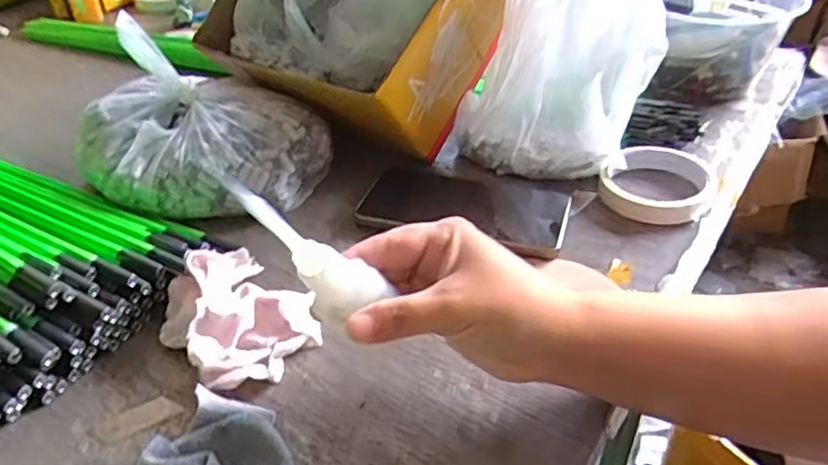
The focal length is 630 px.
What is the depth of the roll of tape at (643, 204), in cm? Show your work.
Endpoints: (598, 175), (716, 193)
Real size ≈ 9.7 cm
Size in pixels = √((716 - 598)² + (193 - 175)²) = 119 px
Depth = focal length · real size / size in pixels = 630 · 9.7 / 119 = 51.4 cm
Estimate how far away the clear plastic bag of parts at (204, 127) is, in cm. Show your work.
Endpoints: (99, 98), (304, 202)
Real size ≈ 19.3 cm
Size in pixels = √((304 - 99)² + (202 - 98)²) = 230 px
Depth = focal length · real size / size in pixels = 630 · 19.3 / 230 = 52.9 cm
